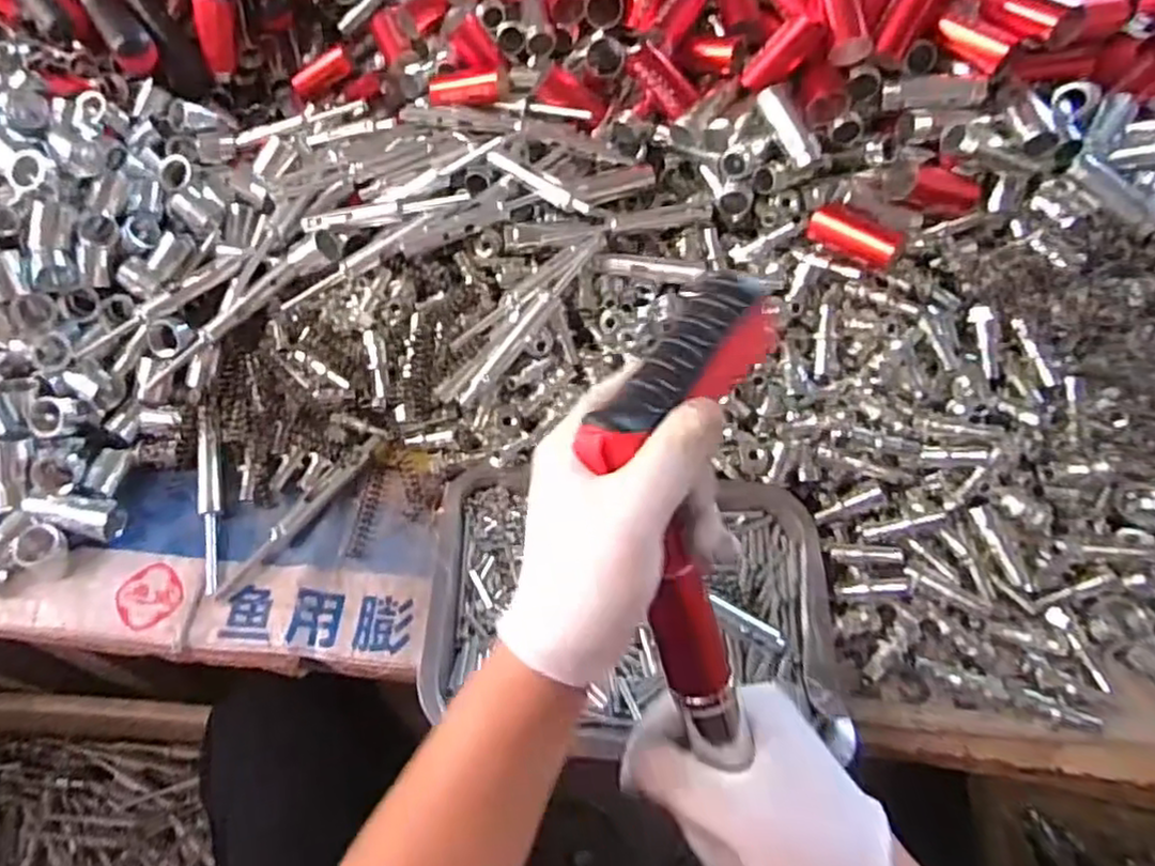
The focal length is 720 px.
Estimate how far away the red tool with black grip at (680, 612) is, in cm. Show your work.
Edges: (733, 273), (708, 763)
Actual size ≈ 21.4 cm
Apparent size = √((733 − 708)² + (763 − 273)²) = 491 px
Depth = focal length × actual size / apparent size = 720 × 21.4 / 491 = 31.4 cm
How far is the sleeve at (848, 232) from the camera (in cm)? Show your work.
Edges: (811, 215), (897, 258)
Actual size ≈ 7.0 cm
Apparent size = √((897 − 811)² + (258 − 215)²) = 96 px
Depth = focal length × actual size / apparent size = 720 × 7.0 / 96 = 52.5 cm
